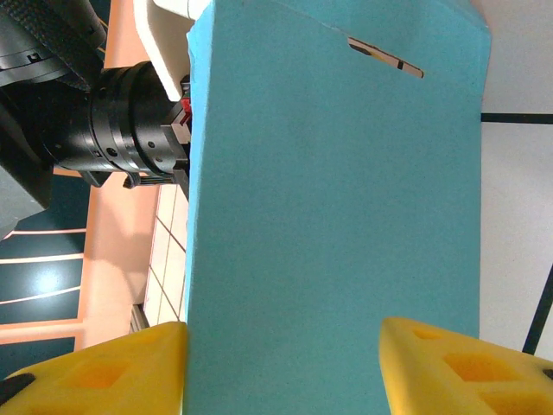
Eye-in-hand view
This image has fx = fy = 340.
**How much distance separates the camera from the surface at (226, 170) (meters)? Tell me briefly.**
Estimated at 0.093 m.

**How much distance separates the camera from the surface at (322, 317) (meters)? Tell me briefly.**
Estimated at 0.108 m.

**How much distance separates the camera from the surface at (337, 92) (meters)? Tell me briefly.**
Estimated at 0.117 m.

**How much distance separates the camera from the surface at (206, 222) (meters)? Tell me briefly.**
Estimated at 0.089 m.

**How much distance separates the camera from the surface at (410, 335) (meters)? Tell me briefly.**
Estimated at 0.077 m.

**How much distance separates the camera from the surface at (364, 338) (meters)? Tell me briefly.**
Estimated at 0.117 m.

